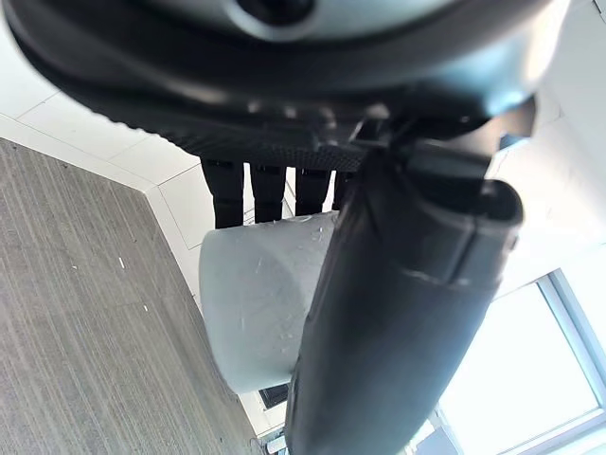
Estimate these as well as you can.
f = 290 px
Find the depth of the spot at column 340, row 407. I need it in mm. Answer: 63 mm
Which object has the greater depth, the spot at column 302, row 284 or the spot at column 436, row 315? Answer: the spot at column 302, row 284
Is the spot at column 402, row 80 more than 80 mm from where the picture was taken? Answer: no
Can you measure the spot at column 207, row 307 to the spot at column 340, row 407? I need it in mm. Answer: 64 mm
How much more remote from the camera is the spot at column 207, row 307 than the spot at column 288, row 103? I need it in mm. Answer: 60 mm
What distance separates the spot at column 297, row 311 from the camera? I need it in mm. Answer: 102 mm
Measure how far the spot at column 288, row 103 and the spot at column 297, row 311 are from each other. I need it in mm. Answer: 73 mm
